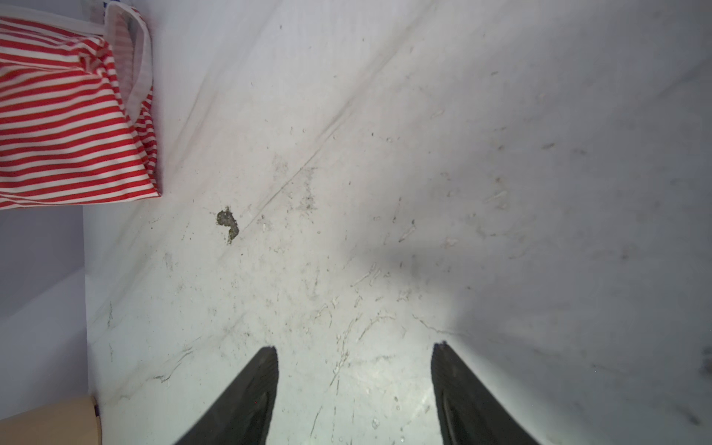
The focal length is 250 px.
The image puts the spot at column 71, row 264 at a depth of 49.1 centimeters.
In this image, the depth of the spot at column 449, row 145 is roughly 10.5 centimeters.
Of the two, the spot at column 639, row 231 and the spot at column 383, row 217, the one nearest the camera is the spot at column 639, row 231.
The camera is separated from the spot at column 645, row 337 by 7.4 centimeters.
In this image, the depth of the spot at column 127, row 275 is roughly 34.0 centimeters.
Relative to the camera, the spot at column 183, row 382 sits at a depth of 24.8 centimeters.
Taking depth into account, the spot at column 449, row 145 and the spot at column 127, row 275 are 43.1 centimeters apart.
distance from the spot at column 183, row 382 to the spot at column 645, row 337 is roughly 33.0 centimeters
